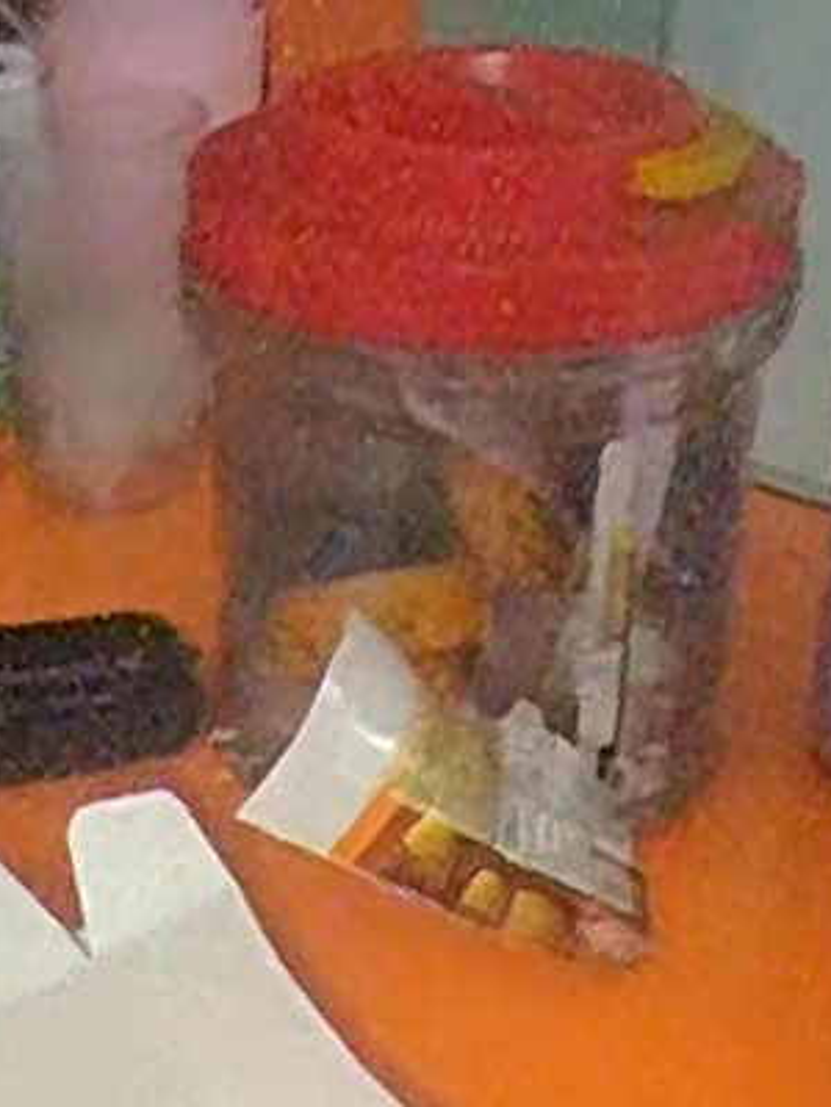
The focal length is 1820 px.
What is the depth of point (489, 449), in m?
0.349
